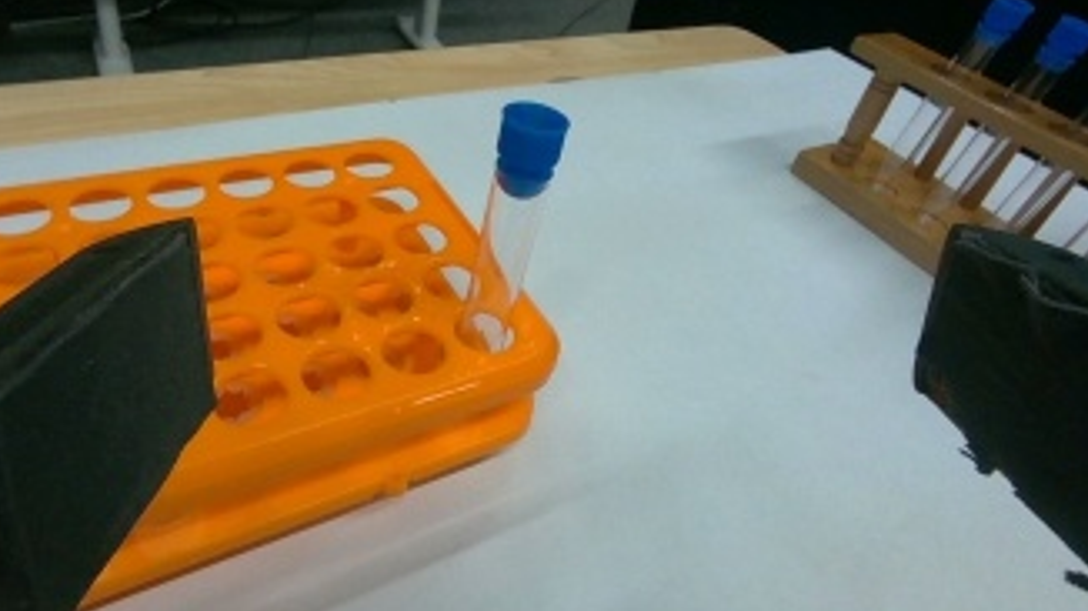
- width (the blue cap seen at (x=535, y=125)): 1.4 cm
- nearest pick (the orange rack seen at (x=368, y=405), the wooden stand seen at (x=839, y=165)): The orange rack
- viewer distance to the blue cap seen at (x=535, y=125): 17.1 cm
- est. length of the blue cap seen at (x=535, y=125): 2.3 cm
